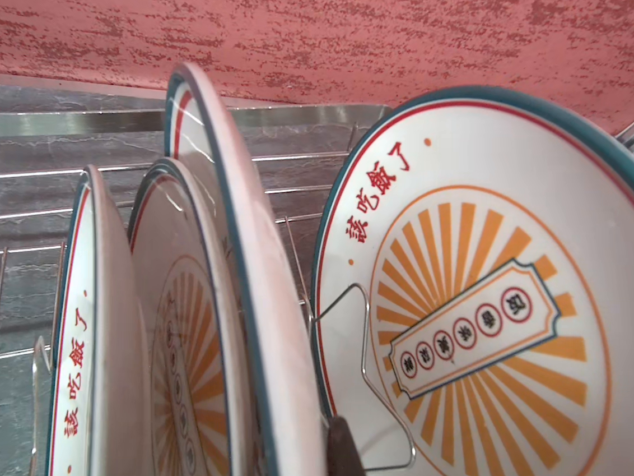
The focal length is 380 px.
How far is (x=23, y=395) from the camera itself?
0.723ft

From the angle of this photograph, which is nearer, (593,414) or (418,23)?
(593,414)

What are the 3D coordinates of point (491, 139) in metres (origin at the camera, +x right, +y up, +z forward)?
(0.064, 0.034, 0.139)

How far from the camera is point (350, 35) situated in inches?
13.47

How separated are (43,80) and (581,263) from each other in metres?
0.407

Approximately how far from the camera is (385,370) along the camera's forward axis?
214 millimetres

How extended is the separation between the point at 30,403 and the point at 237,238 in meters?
0.234

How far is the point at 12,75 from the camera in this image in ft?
1.054

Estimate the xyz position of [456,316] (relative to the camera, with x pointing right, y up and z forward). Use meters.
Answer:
(0.062, -0.033, 0.171)

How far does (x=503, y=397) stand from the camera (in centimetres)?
15.1

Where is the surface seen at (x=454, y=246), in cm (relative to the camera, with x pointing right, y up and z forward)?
(6.1, -0.3, 17.0)

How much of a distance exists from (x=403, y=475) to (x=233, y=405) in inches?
6.02

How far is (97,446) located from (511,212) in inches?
5.61

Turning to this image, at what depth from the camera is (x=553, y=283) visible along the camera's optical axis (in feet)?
0.434

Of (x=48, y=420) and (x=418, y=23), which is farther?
(x=418, y=23)

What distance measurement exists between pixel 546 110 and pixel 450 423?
129 mm

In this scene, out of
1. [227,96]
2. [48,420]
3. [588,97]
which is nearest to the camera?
[48,420]

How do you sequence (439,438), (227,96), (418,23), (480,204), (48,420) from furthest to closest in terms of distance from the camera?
1. (227,96)
2. (418,23)
3. (48,420)
4. (439,438)
5. (480,204)

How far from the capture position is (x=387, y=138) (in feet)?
0.619

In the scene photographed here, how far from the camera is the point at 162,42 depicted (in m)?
0.331

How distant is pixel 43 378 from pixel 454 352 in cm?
23.5

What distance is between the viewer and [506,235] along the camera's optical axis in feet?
0.481

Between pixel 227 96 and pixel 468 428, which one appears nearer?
pixel 468 428
